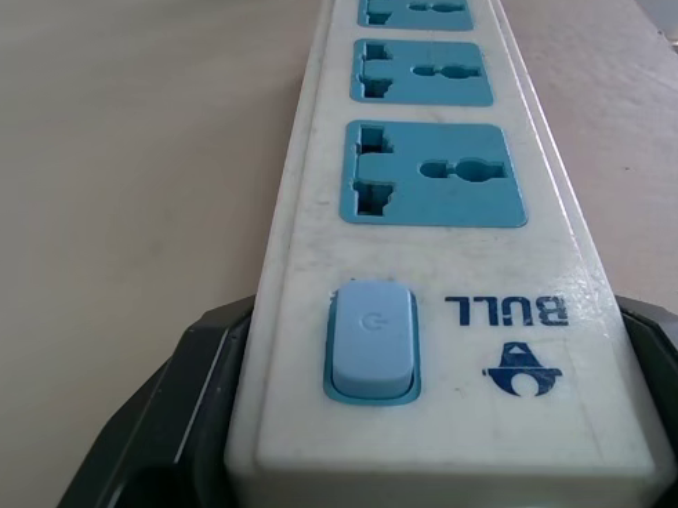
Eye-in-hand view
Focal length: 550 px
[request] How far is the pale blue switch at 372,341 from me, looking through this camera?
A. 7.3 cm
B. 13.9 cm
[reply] A. 7.3 cm
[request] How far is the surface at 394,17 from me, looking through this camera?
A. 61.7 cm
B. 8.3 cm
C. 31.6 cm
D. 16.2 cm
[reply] D. 16.2 cm
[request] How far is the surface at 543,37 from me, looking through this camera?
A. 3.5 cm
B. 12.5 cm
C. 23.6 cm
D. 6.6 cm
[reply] C. 23.6 cm
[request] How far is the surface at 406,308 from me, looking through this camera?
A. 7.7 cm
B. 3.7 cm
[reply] A. 7.7 cm
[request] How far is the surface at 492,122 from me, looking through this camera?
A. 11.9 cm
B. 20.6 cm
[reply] A. 11.9 cm
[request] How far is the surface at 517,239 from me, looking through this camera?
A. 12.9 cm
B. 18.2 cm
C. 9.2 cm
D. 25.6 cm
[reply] C. 9.2 cm
